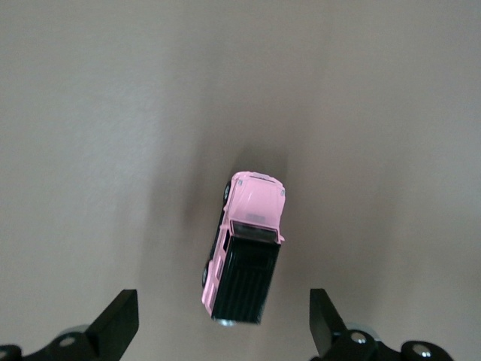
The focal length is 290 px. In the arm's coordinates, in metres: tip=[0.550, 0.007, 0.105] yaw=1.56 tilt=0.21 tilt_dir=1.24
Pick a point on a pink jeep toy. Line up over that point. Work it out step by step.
Pink jeep toy: pixel (239, 267)
Where the gripper would land: (207, 232)
Error right in the picture: about 0.019 m
Error up in the picture: about -0.015 m
Picture right, in the arm's axes = (cos(yaw), sin(yaw)) = (cos(1.56), sin(1.56)) = (0.011, 1.000)
Picture up, in the arm's axes = (-sin(yaw), cos(yaw)) = (-1.000, 0.011)
Move = error right * picture right + error up * picture up = 0.019 * (0.011, 1.000) + (-0.015) * (-1.000, 0.011) = (0.015, 0.019) m
New position = tip + move = (0.550, 0.007) + (0.015, 0.019) = (0.565, 0.026) m
Length of the move = sqrt(0.015^2 + 0.019^2) = 0.024 m
Lined up to begin with (within 0.02 m)? 0.024 >= 0.02, so no
